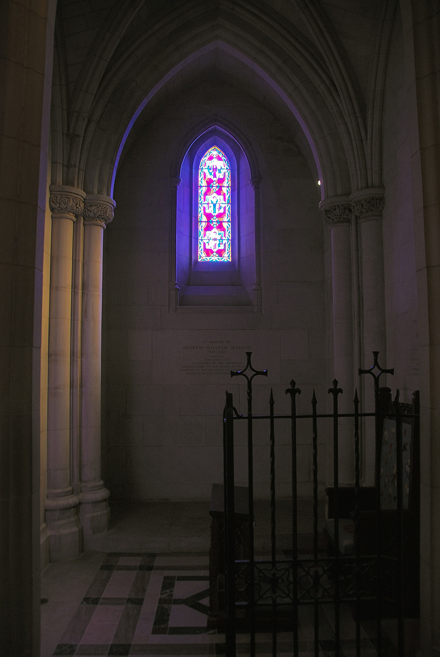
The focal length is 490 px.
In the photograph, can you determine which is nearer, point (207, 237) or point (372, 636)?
point (372, 636)

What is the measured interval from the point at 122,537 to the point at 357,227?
4138mm

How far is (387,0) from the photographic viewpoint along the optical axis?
4621 mm

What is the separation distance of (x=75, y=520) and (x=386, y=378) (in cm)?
347

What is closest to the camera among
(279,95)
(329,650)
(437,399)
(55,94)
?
(437,399)

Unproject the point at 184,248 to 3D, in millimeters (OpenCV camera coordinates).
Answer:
(-508, -1146, 7031)

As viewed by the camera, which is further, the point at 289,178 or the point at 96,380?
the point at 289,178

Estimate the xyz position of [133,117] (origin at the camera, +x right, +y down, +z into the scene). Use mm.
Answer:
(-1008, -2463, 5727)

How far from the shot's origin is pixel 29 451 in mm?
2354

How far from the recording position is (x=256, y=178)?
6859 millimetres

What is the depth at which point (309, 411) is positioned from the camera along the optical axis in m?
6.61

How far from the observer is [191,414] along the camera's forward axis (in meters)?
6.55

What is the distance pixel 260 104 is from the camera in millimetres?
6969

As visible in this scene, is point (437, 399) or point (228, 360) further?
point (228, 360)

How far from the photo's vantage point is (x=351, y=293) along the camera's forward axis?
5.42m

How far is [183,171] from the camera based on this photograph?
7.09 meters

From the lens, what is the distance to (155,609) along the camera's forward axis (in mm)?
3680

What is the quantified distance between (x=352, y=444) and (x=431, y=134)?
140 inches

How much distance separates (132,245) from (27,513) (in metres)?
4.86

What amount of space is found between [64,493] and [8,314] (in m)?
3.20

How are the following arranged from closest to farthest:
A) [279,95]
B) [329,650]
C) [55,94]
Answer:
[329,650] → [55,94] → [279,95]

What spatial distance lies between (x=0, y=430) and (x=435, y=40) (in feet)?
9.71

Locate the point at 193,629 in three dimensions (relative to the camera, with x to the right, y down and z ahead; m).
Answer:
(-0.18, 2.07, 3.37)
